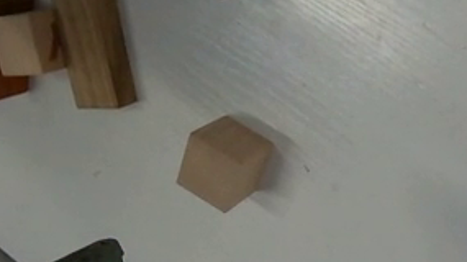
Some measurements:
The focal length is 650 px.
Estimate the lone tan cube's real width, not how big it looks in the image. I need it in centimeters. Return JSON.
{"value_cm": 4.3}
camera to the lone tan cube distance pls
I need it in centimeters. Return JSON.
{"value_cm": 29.2}
